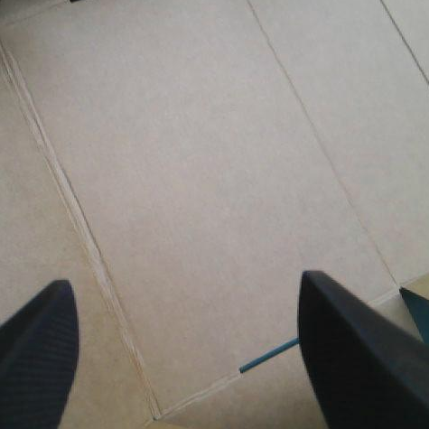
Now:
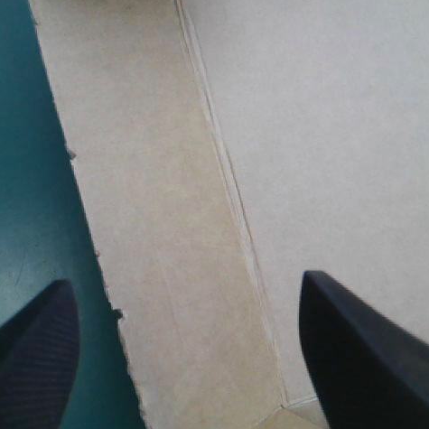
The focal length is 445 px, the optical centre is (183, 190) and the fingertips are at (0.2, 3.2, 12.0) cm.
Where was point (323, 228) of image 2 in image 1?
[169, 229]
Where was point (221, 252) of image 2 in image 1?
[64, 267]
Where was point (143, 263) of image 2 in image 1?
out of view
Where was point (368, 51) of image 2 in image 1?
[183, 66]
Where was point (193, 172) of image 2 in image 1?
[24, 192]
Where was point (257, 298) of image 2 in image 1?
[112, 310]
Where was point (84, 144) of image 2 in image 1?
out of view
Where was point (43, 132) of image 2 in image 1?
out of view
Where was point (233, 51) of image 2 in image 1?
[57, 78]
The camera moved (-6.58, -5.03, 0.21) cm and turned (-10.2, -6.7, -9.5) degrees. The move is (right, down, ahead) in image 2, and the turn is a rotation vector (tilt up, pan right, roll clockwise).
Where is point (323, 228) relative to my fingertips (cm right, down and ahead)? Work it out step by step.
Match in image 1: (169, 229)
Lens distortion: small
With the camera's turn undone = (169, 229) rotated by (10.2, 6.7, 9.5) degrees = (221, 151)
Disparity in x = 221 − 323 = -102 px
Pixels from centre = 221 − 183 = 38 px
Depth = (focal length × move right − pixels from centre × move ahead) / disparity = (445 × (-6.58) − 38 × 0.21) / (-102) = (-2928.1 − 7.98) / (-102) = -2936.08 / (-102) = 28.8 cm
Right of the camera = (x − centre x) × depth / focal length = (323 − 183) × 28.8 / 445 = 9.1 cm
Down from the camera = (y − centre y) × depth / focal length = (228 − 190) × 28.8 / 445 = 2.5 cm
From the fingertips = (right, down, depth) − fingertips = (9.1, 2.5, 28.8) − (0.2, 3.2, 12.0) = (8.9, -0.7, 16.8) cm
Would closing now pinch that exact spot? no
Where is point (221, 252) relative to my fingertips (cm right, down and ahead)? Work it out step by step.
Match in image 1: (64, 267)
Lens distortion: small
With the camera's turn undone = (64, 267) rotated by (10.2, 6.7, 9.5) degrees = (115, 171)
Disparity in x = 115 − 221 = -106 px
Pixels from centre = 115 − 183 = -68 px
Depth = (focal length × move right − pixels from centre × move ahead) / disparity = (445 × (-6.58) − (-68) × 0.21) / (-106) = (-2928.1 − (-14.28)) / (-106) = -2913.82 / (-106) = 27.5 cm
Right of the camera = (x − centre x) × depth / focal length = (221 − 183) × 27.5 / 445 = 2.3 cm
Down from the camera = (y − centre y) × depth / focal length = (252 − 190) × 27.5 / 445 = 3.8 cm
From the fingertips = (right, down, depth) − fingertips = (2.3, 3.8, 27.5) − (0.2, 3.2, 12.0) = (2.1, 0.6, 15.5) cm
Would closing now pinch that exact spot? no
